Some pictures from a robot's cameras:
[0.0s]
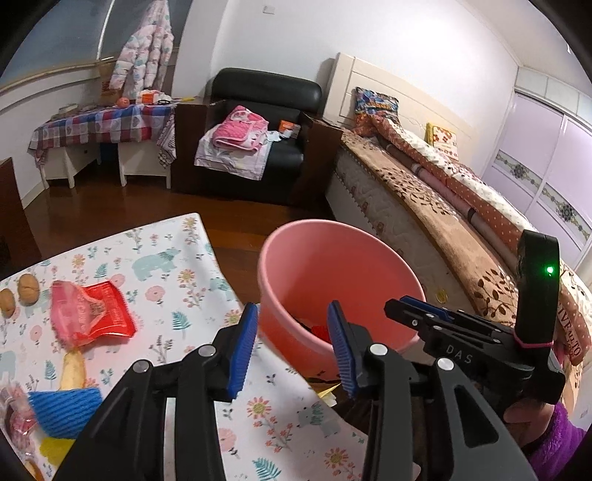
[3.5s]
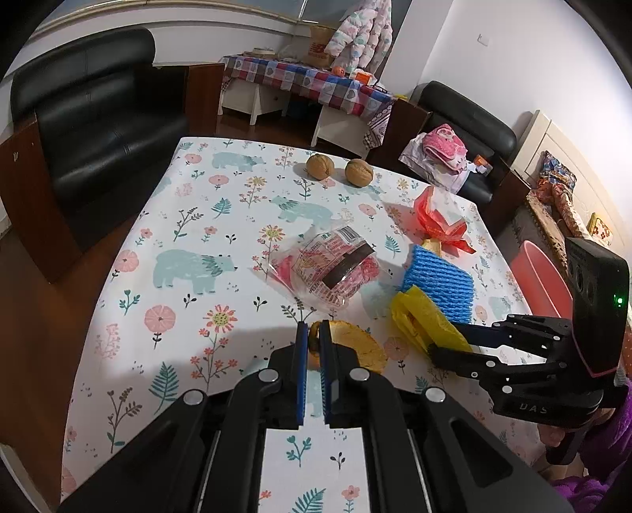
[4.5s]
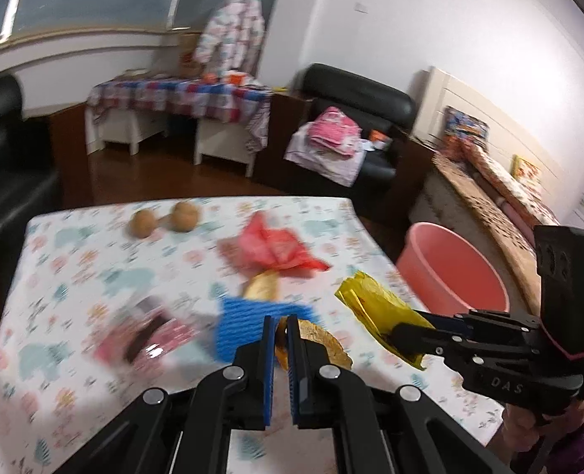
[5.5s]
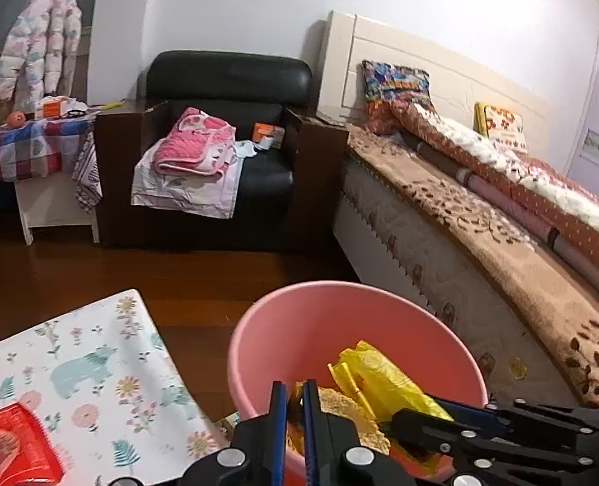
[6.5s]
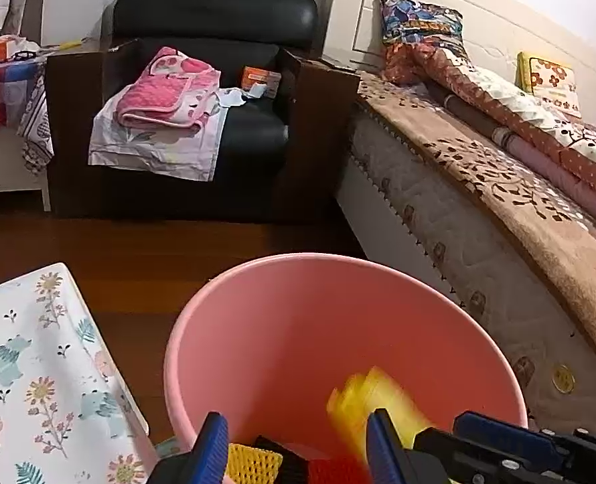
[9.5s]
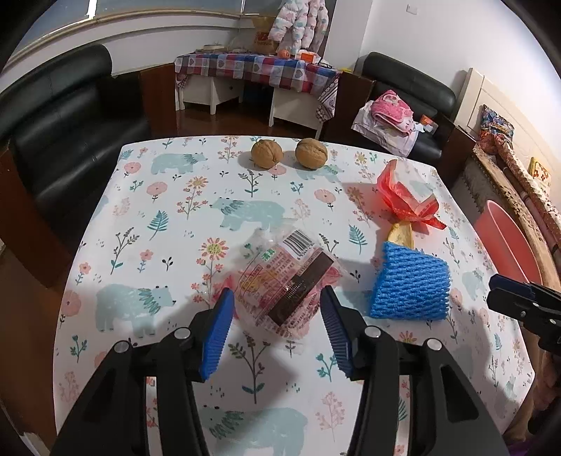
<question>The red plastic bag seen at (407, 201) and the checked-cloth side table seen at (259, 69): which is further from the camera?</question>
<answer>The checked-cloth side table, I'd say.</answer>
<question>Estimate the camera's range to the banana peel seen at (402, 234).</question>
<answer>0.2 metres.</answer>
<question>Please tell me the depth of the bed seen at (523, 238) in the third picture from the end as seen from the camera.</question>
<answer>Looks like 0.7 metres.</answer>
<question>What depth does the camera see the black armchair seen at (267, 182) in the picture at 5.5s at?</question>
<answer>Looks like 1.2 metres.</answer>
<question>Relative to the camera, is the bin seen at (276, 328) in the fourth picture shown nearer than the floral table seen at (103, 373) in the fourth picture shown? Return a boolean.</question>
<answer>False</answer>
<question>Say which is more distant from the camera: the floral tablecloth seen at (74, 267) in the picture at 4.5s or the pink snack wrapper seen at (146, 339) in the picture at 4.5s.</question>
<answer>That would be the floral tablecloth.</answer>
